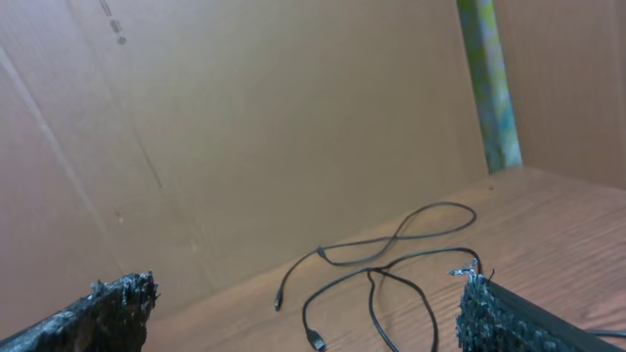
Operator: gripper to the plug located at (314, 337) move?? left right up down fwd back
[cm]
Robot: Right by 0.4 cm, then down by 32.5 cm, then forward by 23.9 cm
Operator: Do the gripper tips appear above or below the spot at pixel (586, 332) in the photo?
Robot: Above
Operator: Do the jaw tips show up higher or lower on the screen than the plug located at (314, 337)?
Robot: Higher
